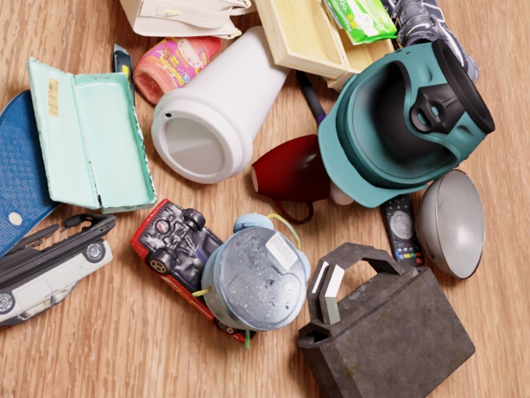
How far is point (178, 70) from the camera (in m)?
1.018
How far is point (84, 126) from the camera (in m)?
0.894
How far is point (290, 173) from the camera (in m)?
0.983
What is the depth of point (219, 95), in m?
0.951
